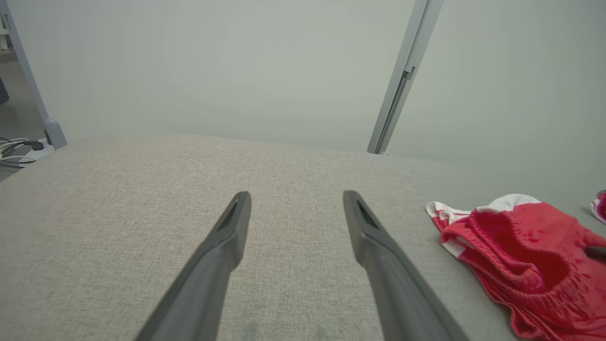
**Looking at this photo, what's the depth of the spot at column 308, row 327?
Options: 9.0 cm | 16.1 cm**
16.1 cm

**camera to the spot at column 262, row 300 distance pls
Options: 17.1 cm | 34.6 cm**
17.1 cm

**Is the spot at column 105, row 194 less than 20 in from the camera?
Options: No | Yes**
Yes

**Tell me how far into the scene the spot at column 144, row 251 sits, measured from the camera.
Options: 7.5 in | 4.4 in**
7.5 in

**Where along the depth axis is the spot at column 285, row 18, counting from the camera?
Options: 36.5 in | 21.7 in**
21.7 in

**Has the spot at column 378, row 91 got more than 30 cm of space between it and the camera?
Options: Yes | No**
Yes

